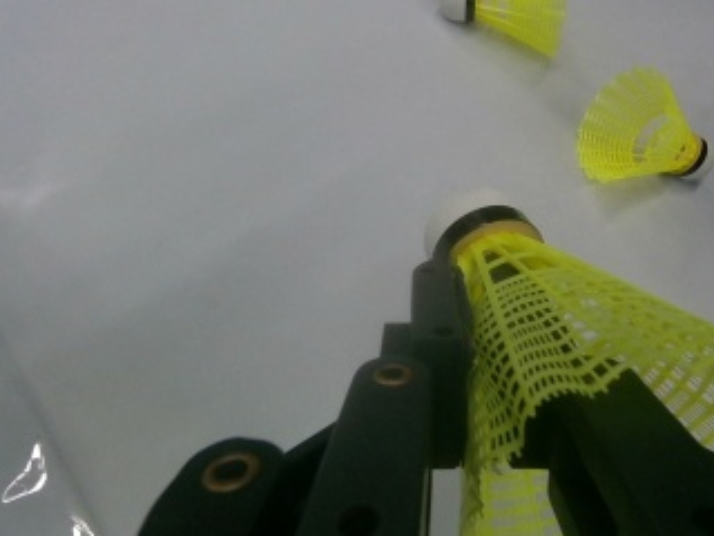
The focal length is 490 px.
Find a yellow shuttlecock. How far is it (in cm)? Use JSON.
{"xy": [637, 141], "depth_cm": 29.4}
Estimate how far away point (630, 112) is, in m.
0.287
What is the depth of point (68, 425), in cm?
17.6
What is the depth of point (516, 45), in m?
0.331
